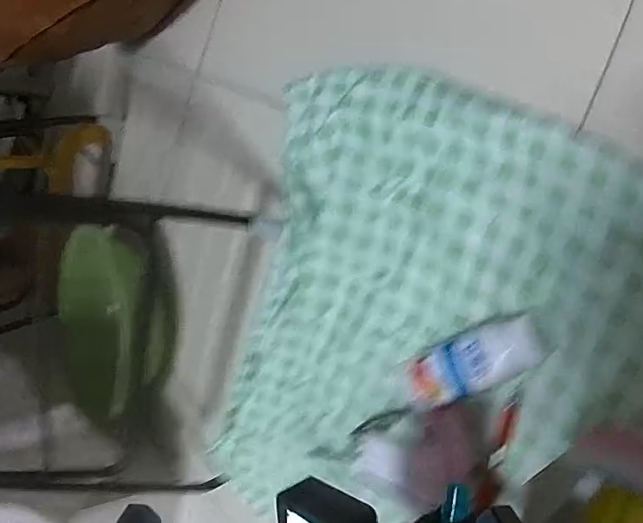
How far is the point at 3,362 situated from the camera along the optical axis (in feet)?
2.56

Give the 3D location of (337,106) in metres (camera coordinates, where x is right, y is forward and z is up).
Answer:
(0.016, 0.529, 0.159)

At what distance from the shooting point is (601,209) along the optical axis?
34.9 centimetres

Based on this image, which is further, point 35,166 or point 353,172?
point 35,166

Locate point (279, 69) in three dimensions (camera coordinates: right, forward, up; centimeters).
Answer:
(-5.0, 63.4, 24.2)

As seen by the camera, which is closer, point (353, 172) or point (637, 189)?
point (637, 189)

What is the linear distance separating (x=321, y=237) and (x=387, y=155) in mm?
111

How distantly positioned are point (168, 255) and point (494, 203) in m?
0.57

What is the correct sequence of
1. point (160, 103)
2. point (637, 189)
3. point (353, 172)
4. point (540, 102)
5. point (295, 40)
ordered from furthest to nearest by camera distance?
point (160, 103) → point (295, 40) → point (353, 172) → point (540, 102) → point (637, 189)

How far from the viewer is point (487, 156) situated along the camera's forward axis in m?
0.42

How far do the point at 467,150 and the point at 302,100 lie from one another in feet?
0.70

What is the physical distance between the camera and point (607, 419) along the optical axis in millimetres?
341

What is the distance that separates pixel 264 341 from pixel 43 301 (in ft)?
2.08

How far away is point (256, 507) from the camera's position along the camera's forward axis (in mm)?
658

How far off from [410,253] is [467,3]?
0.808 ft

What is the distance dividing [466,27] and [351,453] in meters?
0.43

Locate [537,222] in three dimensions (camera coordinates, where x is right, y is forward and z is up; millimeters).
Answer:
(165, 389, 36)

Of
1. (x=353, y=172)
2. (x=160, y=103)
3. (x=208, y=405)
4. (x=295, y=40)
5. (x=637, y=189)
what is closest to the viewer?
(x=637, y=189)

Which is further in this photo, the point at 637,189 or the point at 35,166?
the point at 35,166

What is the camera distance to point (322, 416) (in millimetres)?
567

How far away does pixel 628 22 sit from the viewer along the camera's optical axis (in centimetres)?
33.3

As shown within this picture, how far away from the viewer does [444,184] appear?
453 mm

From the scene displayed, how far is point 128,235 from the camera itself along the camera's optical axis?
95.2 centimetres
